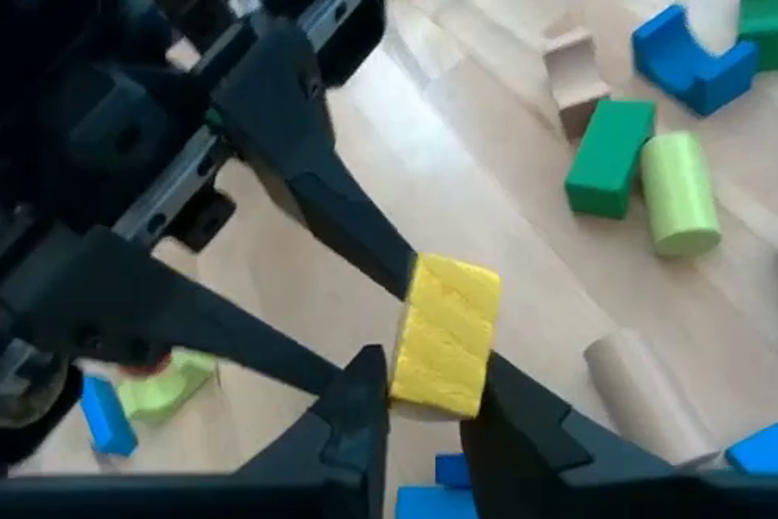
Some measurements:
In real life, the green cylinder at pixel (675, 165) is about 6.6 centimeters long.
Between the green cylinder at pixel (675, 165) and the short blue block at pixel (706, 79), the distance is 5.6 centimeters.
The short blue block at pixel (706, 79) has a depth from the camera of 26.9 centimeters.
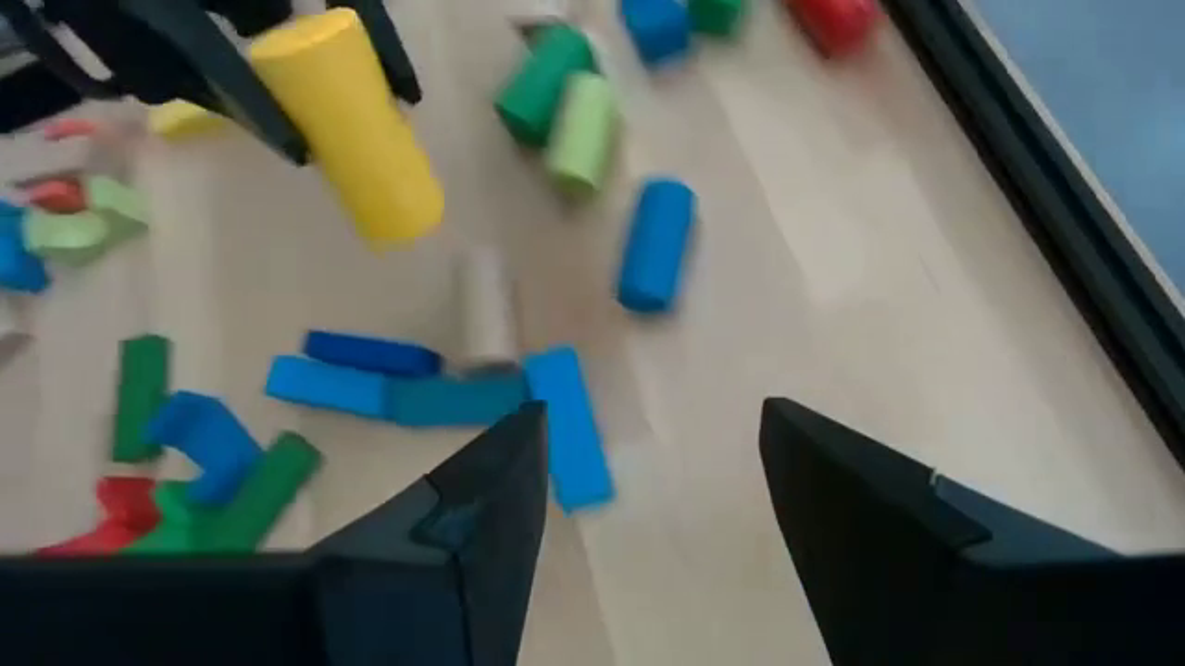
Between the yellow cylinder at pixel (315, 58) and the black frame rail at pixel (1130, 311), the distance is 30.5 centimeters.
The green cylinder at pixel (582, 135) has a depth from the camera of 31.6 centimeters.
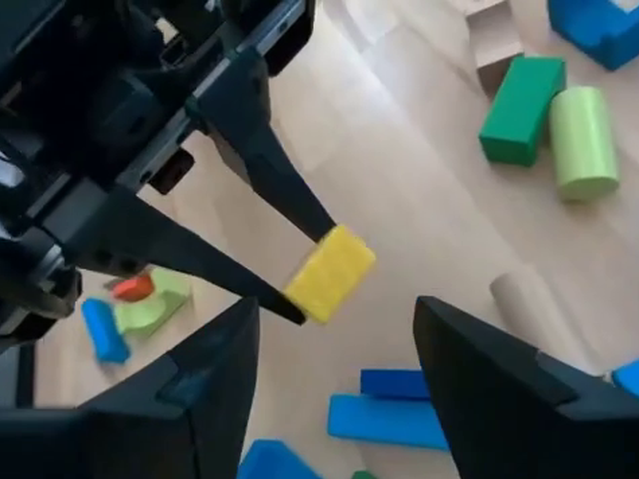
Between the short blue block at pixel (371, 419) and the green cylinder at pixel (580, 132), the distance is 20.0 centimeters.
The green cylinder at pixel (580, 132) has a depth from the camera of 24.1 centimeters.
